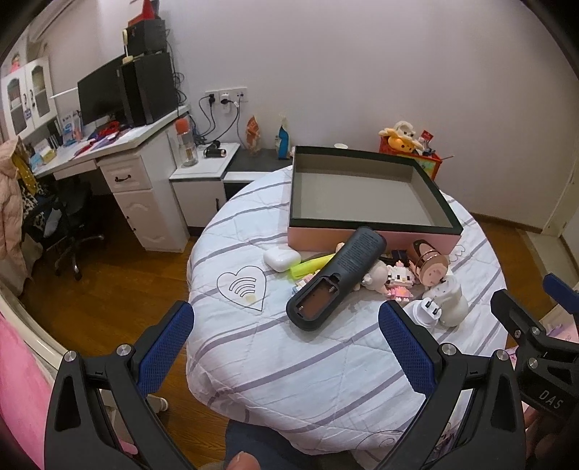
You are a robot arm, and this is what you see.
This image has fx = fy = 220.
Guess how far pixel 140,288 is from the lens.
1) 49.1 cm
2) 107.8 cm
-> 2)
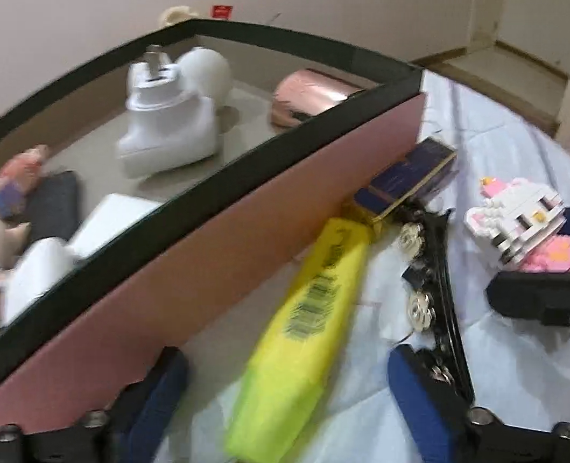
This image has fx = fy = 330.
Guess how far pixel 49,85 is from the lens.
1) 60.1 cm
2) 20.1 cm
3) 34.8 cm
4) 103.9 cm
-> 2)
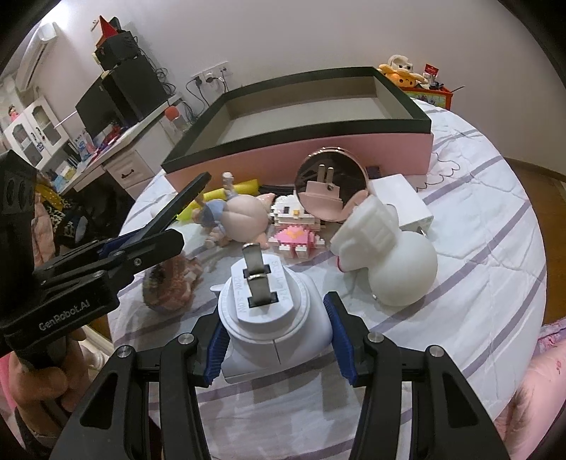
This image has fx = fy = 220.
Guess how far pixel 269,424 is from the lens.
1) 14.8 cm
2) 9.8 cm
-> 2)
